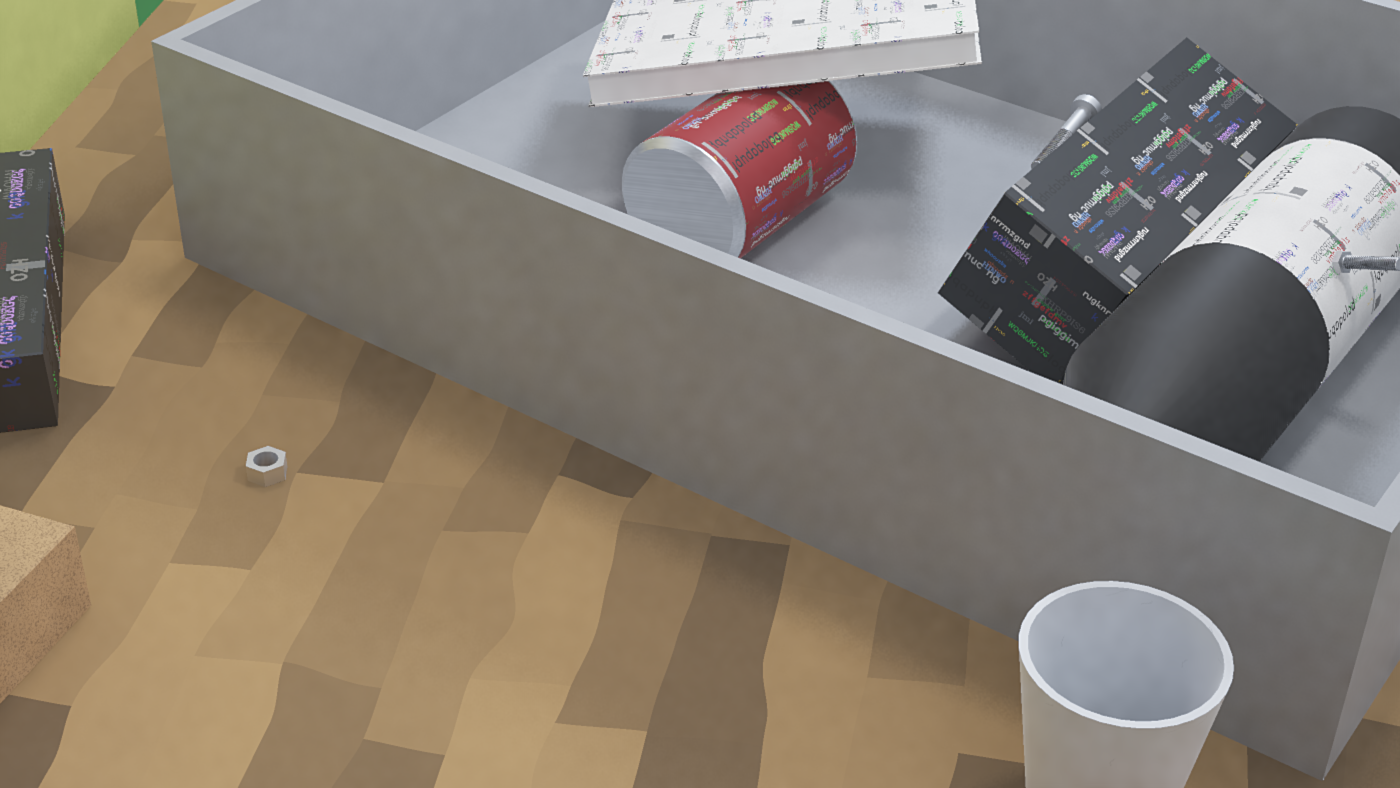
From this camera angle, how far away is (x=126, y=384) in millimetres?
956

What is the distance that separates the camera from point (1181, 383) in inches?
32.81

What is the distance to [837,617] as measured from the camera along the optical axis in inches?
32.91

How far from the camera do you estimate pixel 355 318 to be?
98.3cm

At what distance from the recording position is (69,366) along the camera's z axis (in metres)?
0.97

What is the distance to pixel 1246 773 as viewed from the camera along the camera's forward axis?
771 millimetres

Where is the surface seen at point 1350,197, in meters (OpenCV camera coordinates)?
(0.294, -0.089, 0.938)

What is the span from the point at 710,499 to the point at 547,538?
0.242ft

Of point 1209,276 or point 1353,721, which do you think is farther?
point 1209,276

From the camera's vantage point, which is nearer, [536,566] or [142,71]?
[536,566]

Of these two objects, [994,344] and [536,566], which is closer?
[536,566]

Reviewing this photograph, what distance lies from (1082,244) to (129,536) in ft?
1.41

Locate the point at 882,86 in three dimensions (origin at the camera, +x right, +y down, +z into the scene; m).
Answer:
(0.105, -0.177, 1.196)

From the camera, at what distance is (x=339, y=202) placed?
3.108 ft

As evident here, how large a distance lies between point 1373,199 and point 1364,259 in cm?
6.5

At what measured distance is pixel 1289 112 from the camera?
1.08 metres

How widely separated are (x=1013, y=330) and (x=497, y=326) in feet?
0.78

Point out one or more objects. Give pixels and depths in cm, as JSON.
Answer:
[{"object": "can", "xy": [742, 164], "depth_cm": 99.5}, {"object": "bottle", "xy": [1259, 291], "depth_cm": 87.3}]
